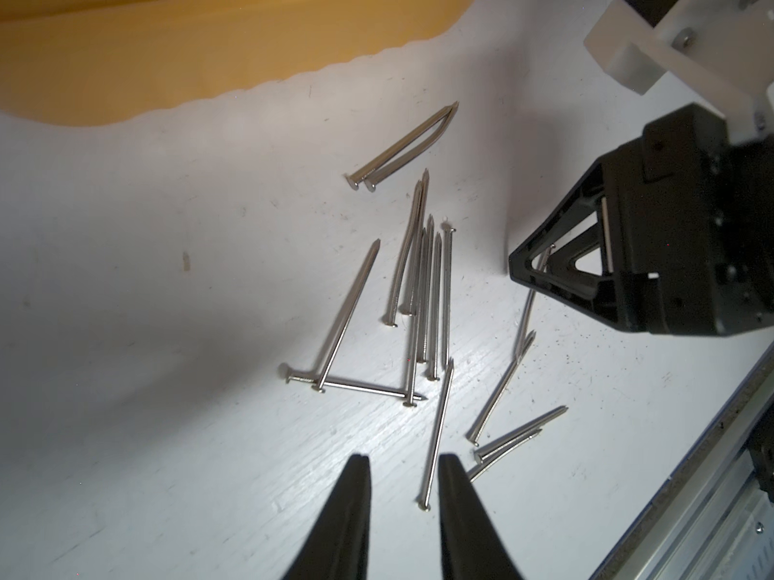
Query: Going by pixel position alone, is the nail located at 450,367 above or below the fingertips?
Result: In the camera image, the nail located at 450,367 is above the fingertips.
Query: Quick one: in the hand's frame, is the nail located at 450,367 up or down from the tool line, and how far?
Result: It's 3.3 centimeters down in the gripper's frame.
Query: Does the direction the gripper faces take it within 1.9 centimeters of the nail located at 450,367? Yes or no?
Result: No.
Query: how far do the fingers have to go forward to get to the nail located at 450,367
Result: I'd say 8.0 centimeters.
